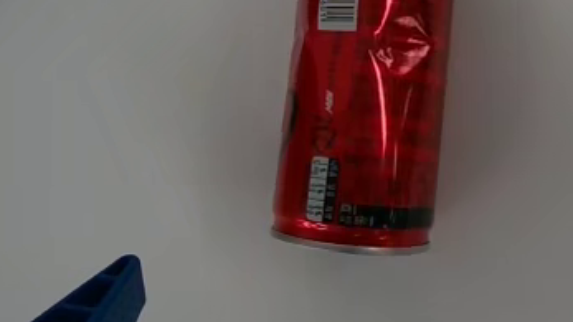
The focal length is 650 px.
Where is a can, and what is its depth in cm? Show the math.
Location: (365, 83)
Endpoints: (289, 71), (445, 88)
Span in pixels = sqrt((445 - 289)^2 + (88 - 71)^2) = 157 px
Real span ≈ 4.9 cm
Depth = focal length * real span / span in pixels = 650 * 4.9 / 157 = 20.3 cm
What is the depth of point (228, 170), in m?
0.257
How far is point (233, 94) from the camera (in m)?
0.261
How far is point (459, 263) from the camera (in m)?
0.228
